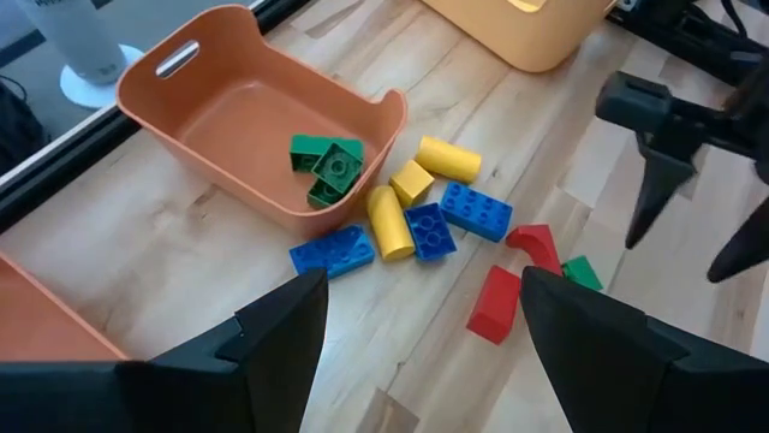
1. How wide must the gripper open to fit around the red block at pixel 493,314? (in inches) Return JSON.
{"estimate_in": 1.2}
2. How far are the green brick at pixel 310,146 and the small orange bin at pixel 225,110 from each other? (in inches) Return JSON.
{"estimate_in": 4.4}
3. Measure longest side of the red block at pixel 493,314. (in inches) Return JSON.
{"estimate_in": 2.4}
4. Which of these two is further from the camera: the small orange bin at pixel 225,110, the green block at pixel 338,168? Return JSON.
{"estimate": "small orange bin"}
